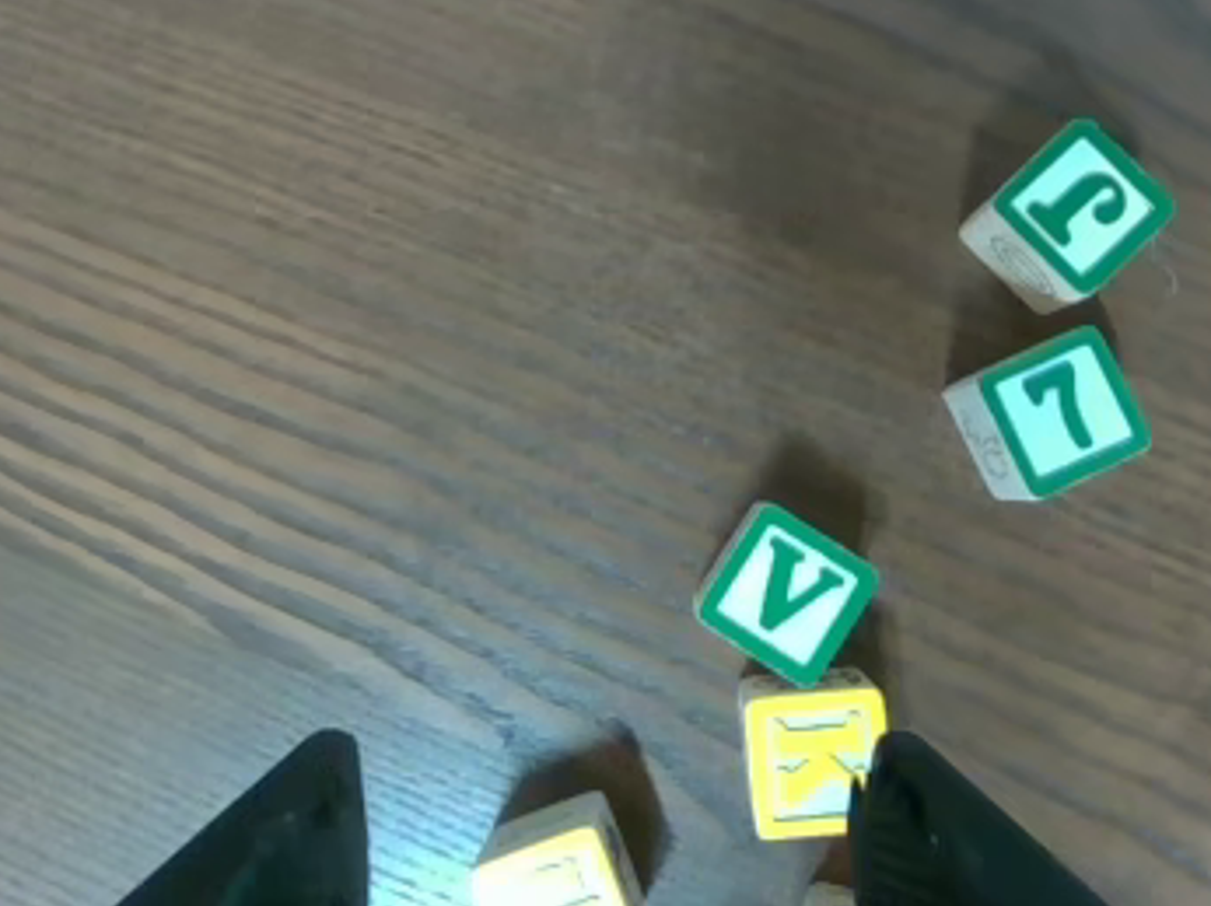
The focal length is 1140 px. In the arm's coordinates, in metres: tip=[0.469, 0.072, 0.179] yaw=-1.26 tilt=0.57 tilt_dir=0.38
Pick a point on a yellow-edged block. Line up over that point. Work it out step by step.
Yellow-edged block: pixel (813, 729)
Going straight down, the gripper lands at: (624, 620)
Offset right in the image ≈ 0.042 m
Offset up in the image ≈ -0.021 m
Image right, in the arm's axes = (cos(yaw), sin(yaw)) = (cos(-1.26), sin(-1.26)) = (0.306, -0.952)
Image up, in the arm's axes = (-sin(yaw), cos(yaw)) = (0.952, 0.306)
Move = offset right · image right + offset up · image up = 0.042 · (0.306, -0.952) + (-0.021) · (0.952, 0.306) = (-0.007, -0.046) m
New position = tip + move = (0.469, 0.072) + (-0.007, -0.046) = (0.462, 0.026) m
Length of the move = √((-0.007)² + (-0.046)²) = 0.047 m
Already lined up (within 0.02 m)? 0.047 ≥ 0.02, so no
